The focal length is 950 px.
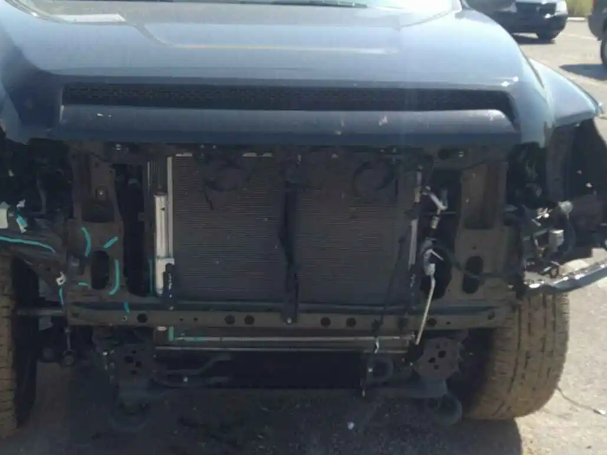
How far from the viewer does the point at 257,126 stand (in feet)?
8.04

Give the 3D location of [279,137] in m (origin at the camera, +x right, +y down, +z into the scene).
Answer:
(-0.06, -0.23, 2.44)

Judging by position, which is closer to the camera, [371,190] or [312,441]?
[371,190]

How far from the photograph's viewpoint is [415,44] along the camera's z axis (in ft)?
9.69

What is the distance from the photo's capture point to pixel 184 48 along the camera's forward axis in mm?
2708

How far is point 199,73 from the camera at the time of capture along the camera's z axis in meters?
2.53

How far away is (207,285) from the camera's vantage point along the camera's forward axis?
2.77m

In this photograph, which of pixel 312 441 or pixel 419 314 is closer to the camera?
pixel 419 314

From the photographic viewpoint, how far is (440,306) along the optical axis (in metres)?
2.87

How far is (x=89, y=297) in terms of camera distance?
273 cm

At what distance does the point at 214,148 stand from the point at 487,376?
4.86 feet

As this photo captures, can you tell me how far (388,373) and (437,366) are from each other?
6.5 inches

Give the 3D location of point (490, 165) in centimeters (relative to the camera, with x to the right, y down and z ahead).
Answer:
(55, -18, 283)

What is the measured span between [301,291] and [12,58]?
42.5 inches

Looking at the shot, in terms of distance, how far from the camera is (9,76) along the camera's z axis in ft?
8.57

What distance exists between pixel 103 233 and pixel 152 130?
1.42 feet

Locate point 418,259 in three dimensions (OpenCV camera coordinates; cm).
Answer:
(34, 9, 283)

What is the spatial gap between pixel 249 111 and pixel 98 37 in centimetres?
61

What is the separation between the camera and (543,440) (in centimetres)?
375

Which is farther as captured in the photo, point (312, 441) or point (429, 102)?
point (312, 441)

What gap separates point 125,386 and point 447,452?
51.0 inches
